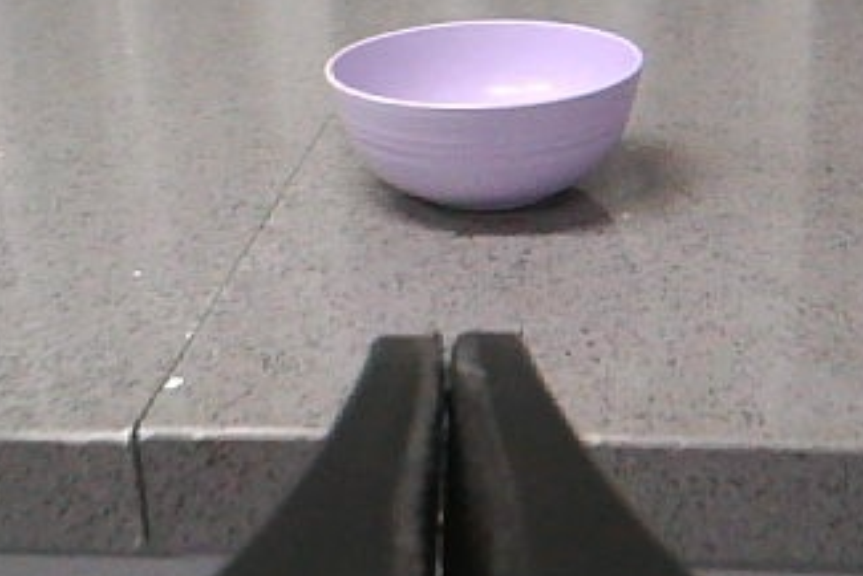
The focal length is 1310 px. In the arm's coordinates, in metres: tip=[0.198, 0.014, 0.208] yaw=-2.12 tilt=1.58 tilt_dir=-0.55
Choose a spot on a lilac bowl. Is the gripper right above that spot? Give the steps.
Lilac bowl: pixel (479, 115)
Spot straight below the gripper: below the picture
Error right in the picture: about 0.011 m
Error up in the picture: about 0.354 m
Picture right, in the arm's axes = (cos(yaw), sin(yaw)) = (cos(-2.12), sin(-2.12)) = (-0.522, -0.853)
Picture up, in the arm's axes = (-sin(yaw), cos(yaw)) = (0.853, -0.522)
Move = error right * picture right + error up * picture up = 0.011 * (-0.522, -0.853) + 0.354 * (0.853, -0.522) = (0.296, -0.194) m
New position = tip + move = (0.198, 0.014) + (0.296, -0.194) = (0.494, -0.180) m
Distance to move = sqrt(0.296^2 + (-0.194)^2) = 0.354 m
Lined up (within 0.02 m)? 0.354 >= 0.02, so no
